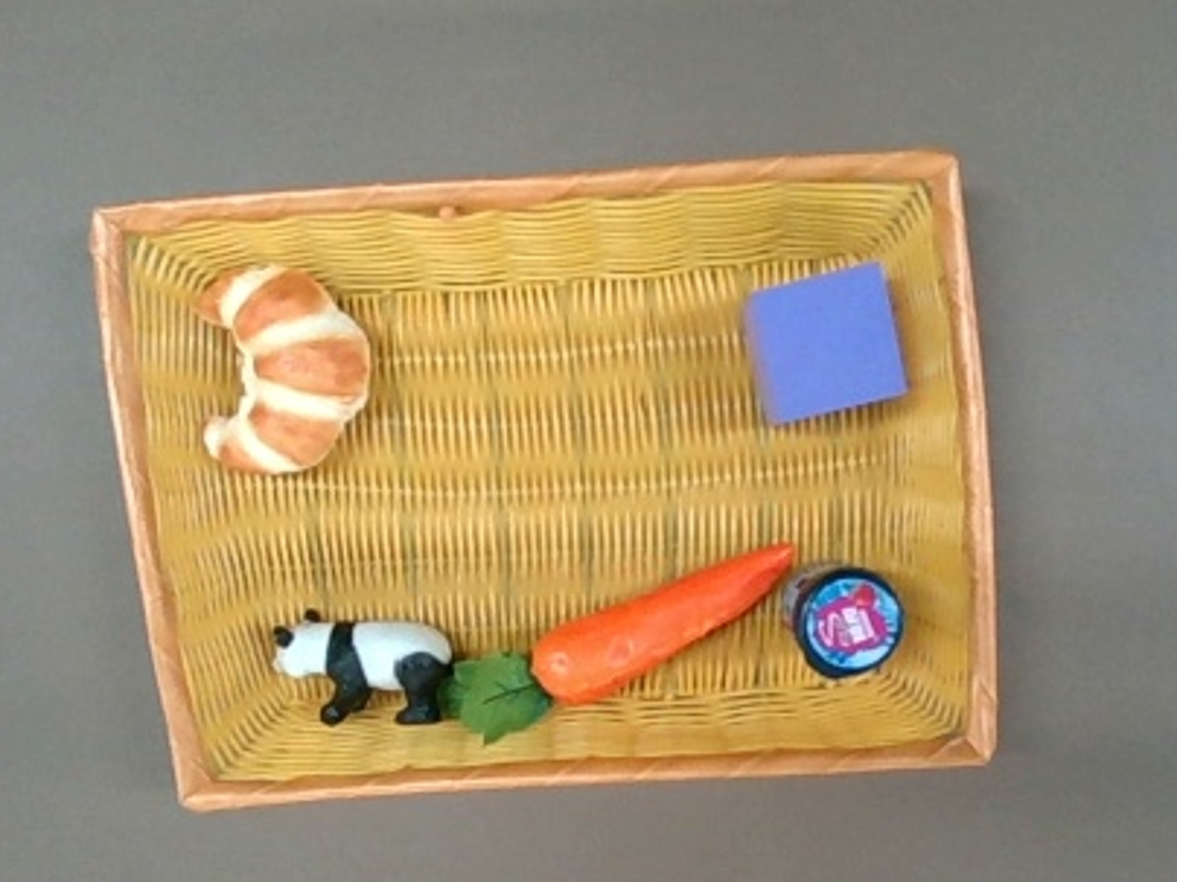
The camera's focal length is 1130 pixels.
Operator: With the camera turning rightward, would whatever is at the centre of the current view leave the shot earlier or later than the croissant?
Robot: later
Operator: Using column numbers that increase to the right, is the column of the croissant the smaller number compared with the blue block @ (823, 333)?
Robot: yes
